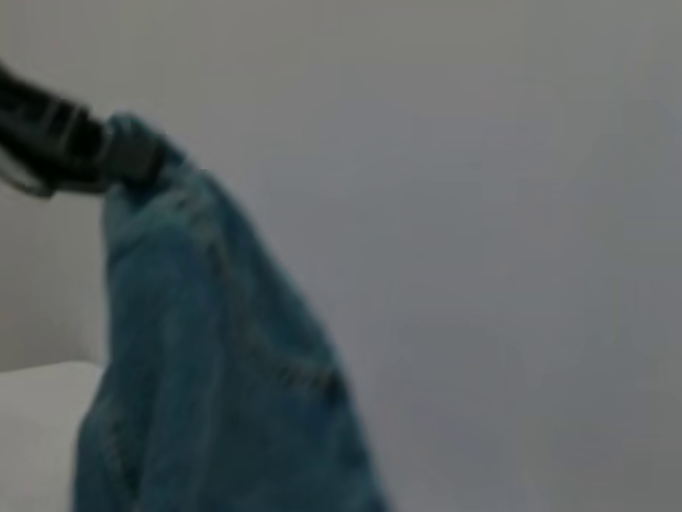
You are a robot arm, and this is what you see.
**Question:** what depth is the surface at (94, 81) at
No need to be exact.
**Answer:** 58 centimetres

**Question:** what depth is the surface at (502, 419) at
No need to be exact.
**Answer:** 38 centimetres

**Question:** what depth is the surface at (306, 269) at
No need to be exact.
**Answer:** 46 centimetres

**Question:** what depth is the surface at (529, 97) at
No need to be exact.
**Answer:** 34 centimetres

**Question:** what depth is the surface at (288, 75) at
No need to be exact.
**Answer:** 43 centimetres

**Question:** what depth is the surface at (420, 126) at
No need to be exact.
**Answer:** 38 centimetres

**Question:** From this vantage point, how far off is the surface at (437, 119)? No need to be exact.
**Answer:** 37 centimetres

